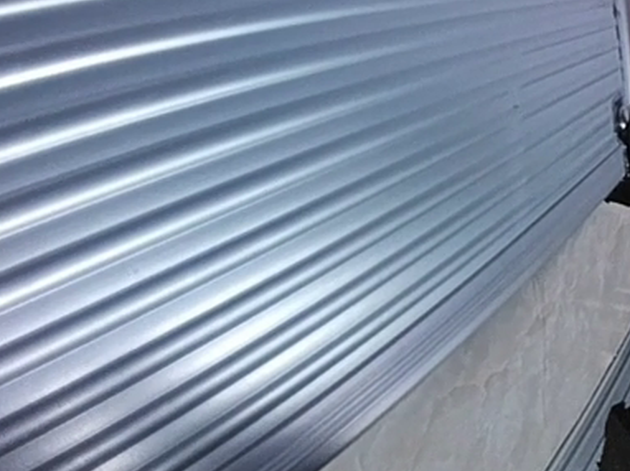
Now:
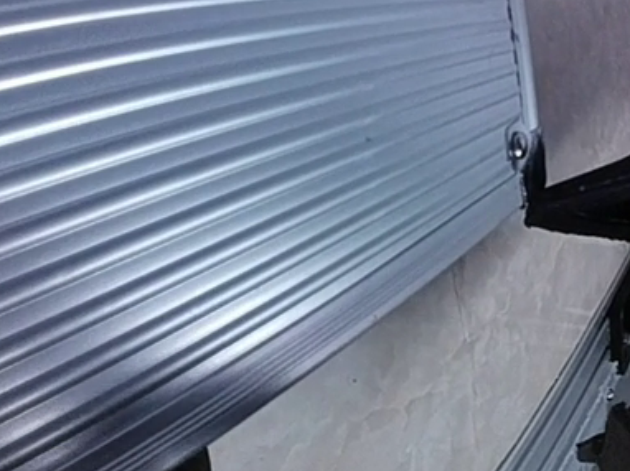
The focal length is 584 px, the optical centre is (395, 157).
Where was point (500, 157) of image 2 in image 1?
[607, 129]
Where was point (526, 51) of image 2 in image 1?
[625, 26]
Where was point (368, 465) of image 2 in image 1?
[450, 441]
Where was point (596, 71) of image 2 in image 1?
out of view
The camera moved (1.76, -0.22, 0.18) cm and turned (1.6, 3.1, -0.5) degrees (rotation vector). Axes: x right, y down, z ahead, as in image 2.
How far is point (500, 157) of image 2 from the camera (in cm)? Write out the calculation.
Same point in image 1: (607, 129)
Lens distortion: too large to triangulate
Depth ~ 12.2 cm
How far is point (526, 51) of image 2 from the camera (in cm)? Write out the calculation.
Same point in image 1: (625, 26)
Lens distortion: too large to triangulate
Depth ~ 13.1 cm
